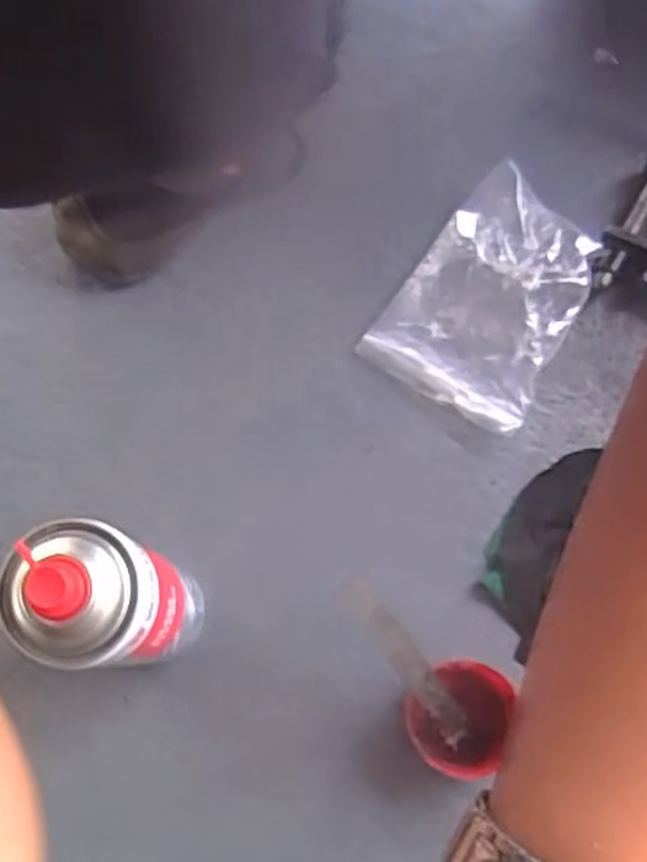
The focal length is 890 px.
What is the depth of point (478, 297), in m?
0.585
